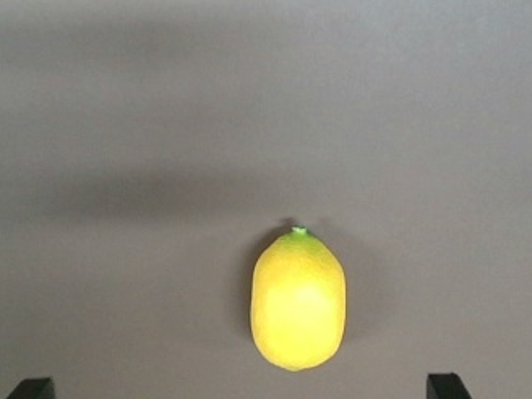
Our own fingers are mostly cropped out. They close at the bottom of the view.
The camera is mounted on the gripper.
Horizontally, the lemon at column 299, row 300 is offset from the gripper to the right.
